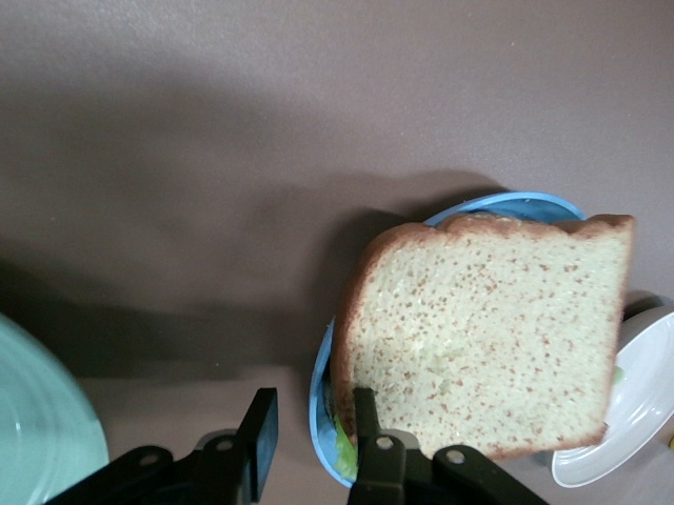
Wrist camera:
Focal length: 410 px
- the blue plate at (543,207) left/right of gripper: right
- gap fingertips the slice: 7.6cm
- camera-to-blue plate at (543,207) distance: 21.3cm
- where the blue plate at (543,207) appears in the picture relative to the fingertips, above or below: above
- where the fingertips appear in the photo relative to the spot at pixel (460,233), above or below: below
